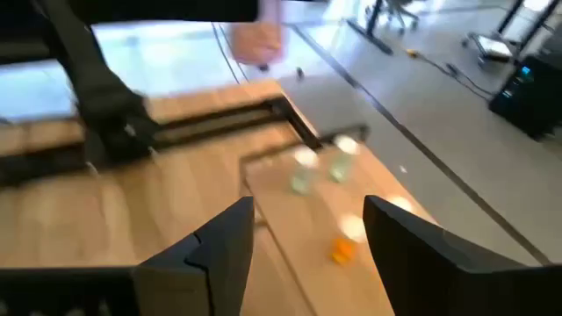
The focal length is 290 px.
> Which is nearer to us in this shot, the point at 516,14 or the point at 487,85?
the point at 487,85
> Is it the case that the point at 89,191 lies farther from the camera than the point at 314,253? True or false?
true
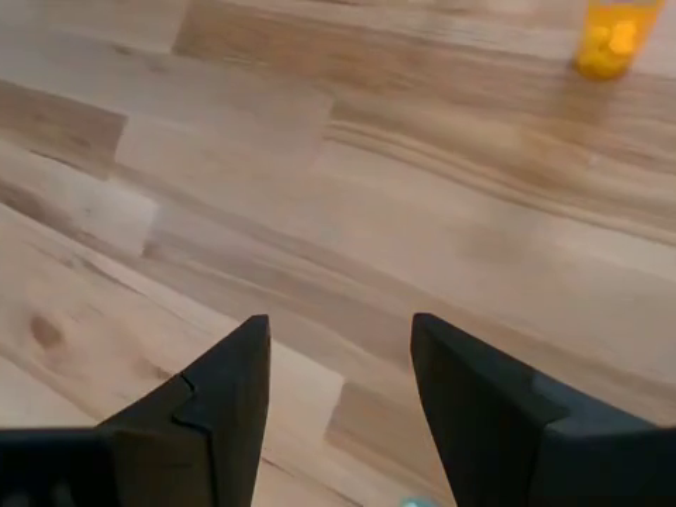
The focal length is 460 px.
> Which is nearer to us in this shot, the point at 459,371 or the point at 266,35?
the point at 459,371
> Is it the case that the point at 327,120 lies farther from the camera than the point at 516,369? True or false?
true
